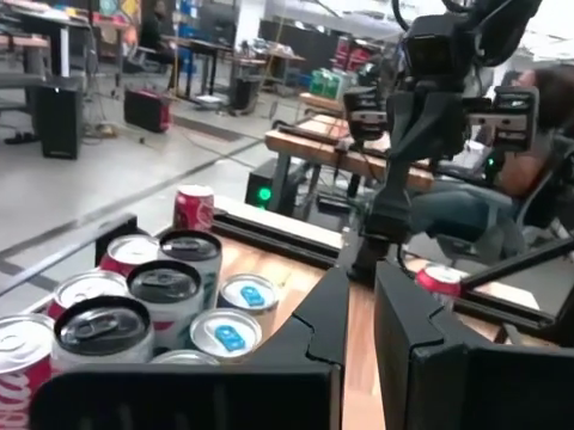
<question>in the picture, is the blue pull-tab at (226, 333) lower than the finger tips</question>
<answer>Yes.</answer>
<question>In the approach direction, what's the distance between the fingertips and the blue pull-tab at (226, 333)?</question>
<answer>Around 14 cm.</answer>
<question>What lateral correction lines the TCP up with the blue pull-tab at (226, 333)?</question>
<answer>7 cm to the left.</answer>
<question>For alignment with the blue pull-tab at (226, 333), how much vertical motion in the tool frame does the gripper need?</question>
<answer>12 cm down.</answer>
